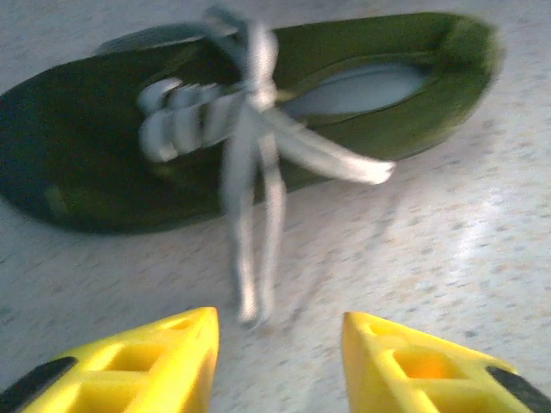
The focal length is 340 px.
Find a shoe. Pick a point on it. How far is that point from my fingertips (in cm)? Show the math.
Where the fingertips would meet: at (280, 329), depth ≈ 9.3 cm
Shoe: at (126, 139), depth ≈ 15.8 cm
Ahead = object depth − fingertip depth = 15.8 − 9.3 = 6.5 cm
Right of the fingertips ≈ -7.2 cm
Down from the fingertips ≈ -6.6 cm
Distance = √(ahead² + right² + down²) = √(6.5² + (-7.2)² + (-6.6)²) = 11.7 cm
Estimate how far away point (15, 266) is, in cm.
18.9
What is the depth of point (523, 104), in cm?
20.7
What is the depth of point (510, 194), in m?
0.196
